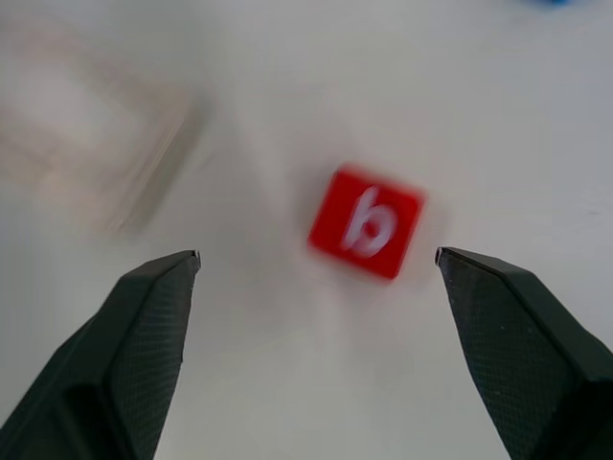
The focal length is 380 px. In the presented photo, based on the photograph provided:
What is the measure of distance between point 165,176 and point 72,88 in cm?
6.5

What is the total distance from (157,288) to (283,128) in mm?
107

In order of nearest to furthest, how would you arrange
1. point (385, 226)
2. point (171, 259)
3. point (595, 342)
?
point (595, 342) → point (171, 259) → point (385, 226)

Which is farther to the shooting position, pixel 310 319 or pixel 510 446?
pixel 310 319

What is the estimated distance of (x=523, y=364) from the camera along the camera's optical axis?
0.07 m

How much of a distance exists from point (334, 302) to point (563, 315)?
0.291 feet

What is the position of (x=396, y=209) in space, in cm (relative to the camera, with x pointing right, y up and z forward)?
(3.3, 0.7, 13.2)

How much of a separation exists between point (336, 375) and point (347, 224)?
58 millimetres

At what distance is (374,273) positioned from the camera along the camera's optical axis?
0.444ft

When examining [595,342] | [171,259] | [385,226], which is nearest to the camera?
[595,342]

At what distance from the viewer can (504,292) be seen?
0.07 m

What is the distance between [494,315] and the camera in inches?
3.00

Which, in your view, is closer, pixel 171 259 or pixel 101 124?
pixel 171 259

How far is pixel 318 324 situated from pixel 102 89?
144 millimetres

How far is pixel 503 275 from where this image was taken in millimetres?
75

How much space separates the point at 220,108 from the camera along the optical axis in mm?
169

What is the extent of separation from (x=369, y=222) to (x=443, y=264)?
3.5 cm

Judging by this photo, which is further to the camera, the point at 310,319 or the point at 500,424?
the point at 310,319

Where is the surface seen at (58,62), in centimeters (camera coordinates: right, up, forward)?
(-11.5, 7.9, 17.8)

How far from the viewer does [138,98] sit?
6.77 inches

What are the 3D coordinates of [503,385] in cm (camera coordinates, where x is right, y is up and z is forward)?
(4.0, -3.1, 7.3)

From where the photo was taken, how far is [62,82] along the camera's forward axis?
17.6 cm

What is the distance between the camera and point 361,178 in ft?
0.45
